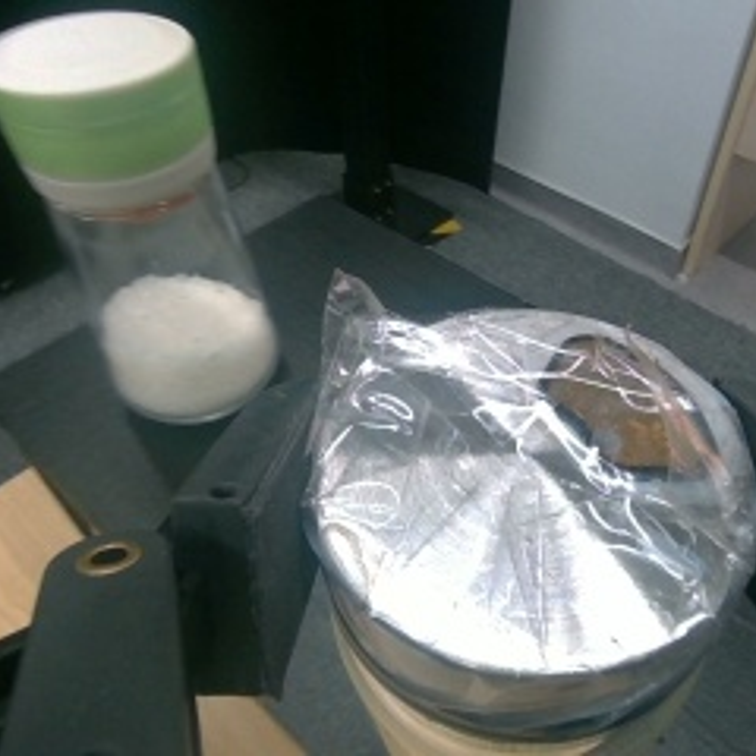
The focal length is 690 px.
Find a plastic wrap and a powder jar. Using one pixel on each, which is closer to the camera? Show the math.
Plastic wrap: pixel (537, 505), depth ≈ 8.1 cm
Powder jar: pixel (89, 80), depth ≈ 18.0 cm
Depths: 8.1 < 18.0
Closer to the camera: plastic wrap
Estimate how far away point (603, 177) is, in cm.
178.2
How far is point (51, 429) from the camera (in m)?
0.29
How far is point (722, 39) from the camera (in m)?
1.39
